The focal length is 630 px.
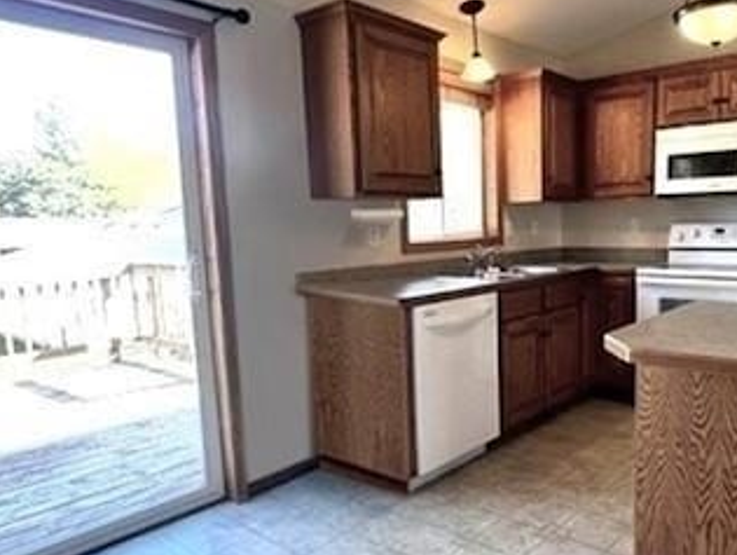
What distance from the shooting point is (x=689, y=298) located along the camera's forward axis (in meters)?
3.61

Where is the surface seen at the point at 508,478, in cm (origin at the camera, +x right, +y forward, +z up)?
(72, 303, -102)

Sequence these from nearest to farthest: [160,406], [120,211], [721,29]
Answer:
[721,29] → [120,211] → [160,406]

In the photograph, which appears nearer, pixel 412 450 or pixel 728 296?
pixel 412 450

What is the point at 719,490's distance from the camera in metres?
1.65

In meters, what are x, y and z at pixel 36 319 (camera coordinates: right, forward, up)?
(-1.26, 2.74, -0.18)

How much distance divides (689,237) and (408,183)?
2130mm

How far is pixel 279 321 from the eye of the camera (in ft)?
10.4

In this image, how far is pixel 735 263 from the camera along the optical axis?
12.4 ft

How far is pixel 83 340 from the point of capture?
298 cm

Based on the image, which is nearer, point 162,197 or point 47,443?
point 162,197

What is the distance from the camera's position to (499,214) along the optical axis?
173 inches

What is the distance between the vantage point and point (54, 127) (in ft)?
8.74

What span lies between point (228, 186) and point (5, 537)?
164 cm

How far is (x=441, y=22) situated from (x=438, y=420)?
243cm

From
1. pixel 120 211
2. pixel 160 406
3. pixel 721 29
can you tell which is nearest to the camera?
pixel 721 29

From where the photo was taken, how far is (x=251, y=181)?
3028mm

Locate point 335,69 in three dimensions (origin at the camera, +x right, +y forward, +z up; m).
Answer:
(-0.12, 3.05, 0.97)

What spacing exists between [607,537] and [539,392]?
53.7 inches

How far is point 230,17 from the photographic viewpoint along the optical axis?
9.56 ft

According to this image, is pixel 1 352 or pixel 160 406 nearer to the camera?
pixel 1 352

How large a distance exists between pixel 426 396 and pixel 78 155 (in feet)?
5.74

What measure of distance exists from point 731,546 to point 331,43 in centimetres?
264
